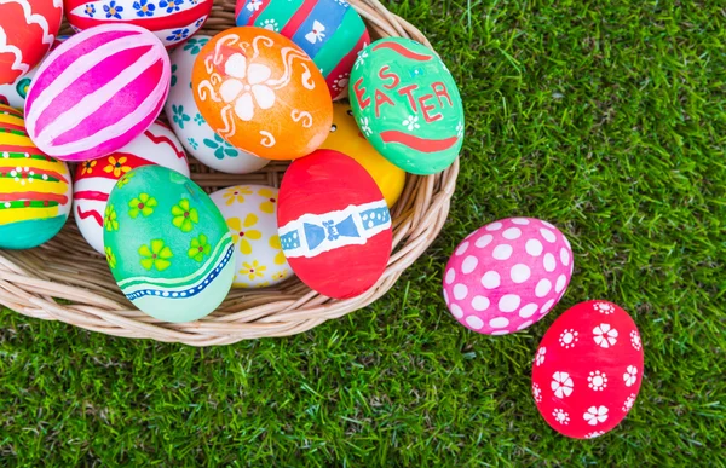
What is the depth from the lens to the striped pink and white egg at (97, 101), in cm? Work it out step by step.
Edge pixels: (27, 93), (168, 92)
Actual size across the line of sight ≈ 5.0 cm
Size in pixels = √((168 - 27)² + (93 - 92)²) = 141 px
Focal length ≈ 1450 px
Distance from the camera = focal length · actual size / size in pixels = 1450 · 5.0 / 141 = 51.4 cm
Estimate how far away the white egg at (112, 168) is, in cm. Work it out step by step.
Edge pixels: (76, 224), (175, 135)
Actual size across the line of sight ≈ 4.9 cm
Size in pixels = √((175 - 76)² + (224 - 135)²) = 133 px
Distance from the camera = focal length · actual size / size in pixels = 1450 · 4.9 / 133 = 53.4 cm
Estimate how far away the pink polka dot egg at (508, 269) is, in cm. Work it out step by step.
Edge pixels: (443, 275), (572, 275)
Actual size across the line of sight ≈ 5.0 cm
Size in pixels = 572 - 443 = 129 px
Distance from the camera = focal length · actual size / size in pixels = 1450 · 5.0 / 129 = 56.2 cm
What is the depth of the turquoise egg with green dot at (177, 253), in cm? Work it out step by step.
Edge pixels: (168, 168), (168, 322)
Actual size across the line of sight ≈ 5.4 cm
Size in pixels = 322 - 168 = 154 px
Distance from the camera = focal length · actual size / size in pixels = 1450 · 5.4 / 154 = 50.8 cm
